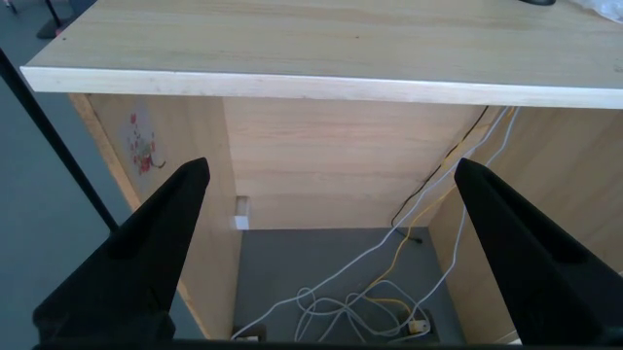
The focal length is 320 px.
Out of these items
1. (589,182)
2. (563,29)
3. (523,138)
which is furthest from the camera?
(523,138)

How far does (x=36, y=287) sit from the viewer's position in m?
1.149

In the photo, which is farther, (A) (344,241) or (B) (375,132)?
(A) (344,241)

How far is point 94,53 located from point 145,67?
0.145 ft

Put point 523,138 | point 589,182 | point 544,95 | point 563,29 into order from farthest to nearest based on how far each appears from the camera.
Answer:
point 523,138, point 589,182, point 563,29, point 544,95

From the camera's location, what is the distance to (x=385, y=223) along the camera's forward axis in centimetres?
123.2

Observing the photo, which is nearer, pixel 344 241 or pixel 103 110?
pixel 103 110

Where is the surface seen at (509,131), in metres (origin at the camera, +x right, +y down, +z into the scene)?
(0.516, -0.135, 0.825)

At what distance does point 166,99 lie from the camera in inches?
16.48

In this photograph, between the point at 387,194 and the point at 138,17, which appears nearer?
the point at 138,17

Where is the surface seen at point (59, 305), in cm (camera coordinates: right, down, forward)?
(-5.3, 2.6, 6.8)

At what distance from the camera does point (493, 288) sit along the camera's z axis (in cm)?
91.2

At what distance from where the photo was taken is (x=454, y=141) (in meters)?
0.933

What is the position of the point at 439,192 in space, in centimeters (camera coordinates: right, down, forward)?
(44.7, 3.4, 111.0)

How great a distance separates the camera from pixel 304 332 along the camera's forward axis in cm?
100.7

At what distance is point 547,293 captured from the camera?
3.22 inches

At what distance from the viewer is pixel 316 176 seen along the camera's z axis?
1.016 meters

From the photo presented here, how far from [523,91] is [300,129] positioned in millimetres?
653

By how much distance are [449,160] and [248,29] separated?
0.863 m

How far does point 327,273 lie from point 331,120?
0.552 metres

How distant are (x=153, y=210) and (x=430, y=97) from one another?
222 millimetres

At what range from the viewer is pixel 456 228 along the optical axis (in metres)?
1.076

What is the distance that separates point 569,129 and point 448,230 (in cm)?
53.3
